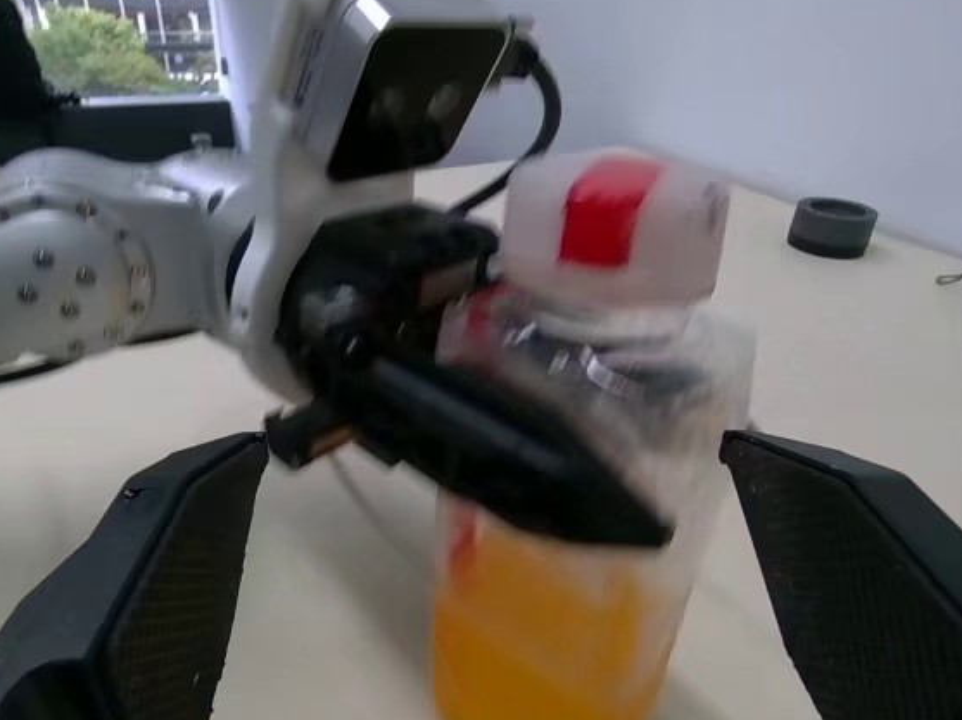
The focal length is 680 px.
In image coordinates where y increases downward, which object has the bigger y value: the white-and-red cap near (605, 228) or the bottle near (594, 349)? the bottle
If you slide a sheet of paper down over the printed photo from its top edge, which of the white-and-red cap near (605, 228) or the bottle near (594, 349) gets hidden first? the white-and-red cap
